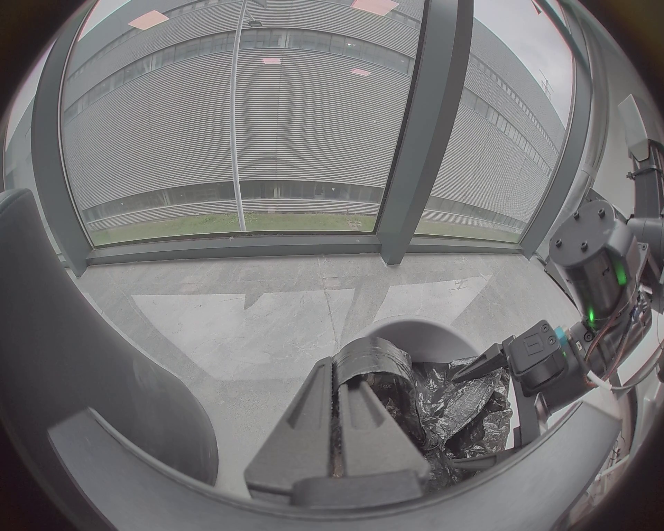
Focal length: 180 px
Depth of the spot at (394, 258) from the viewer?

Its depth is about 0.680 metres.

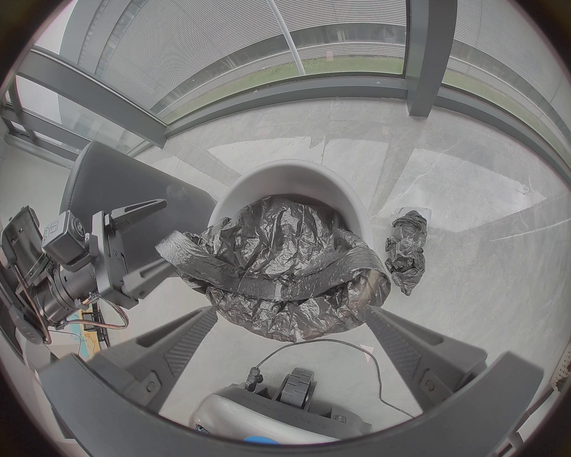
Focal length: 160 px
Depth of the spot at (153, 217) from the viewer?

Its depth is about 0.284 metres.

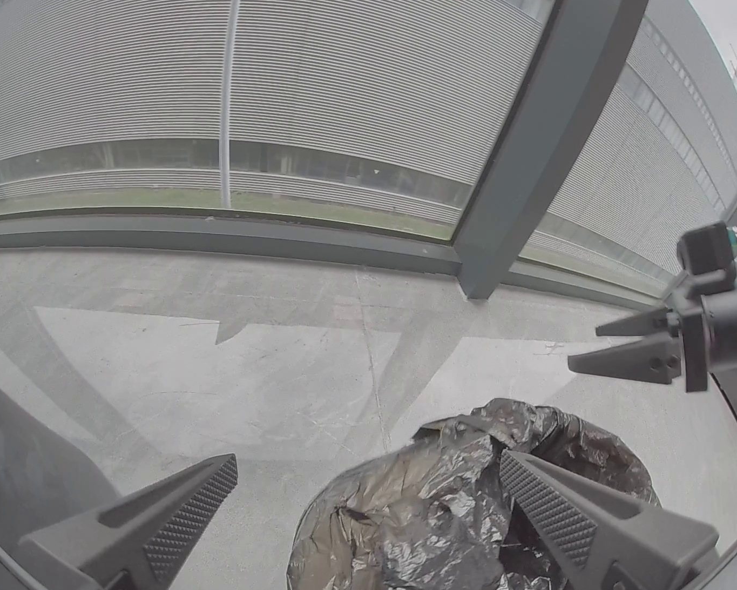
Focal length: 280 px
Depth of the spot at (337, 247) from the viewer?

Its depth is about 0.598 metres.

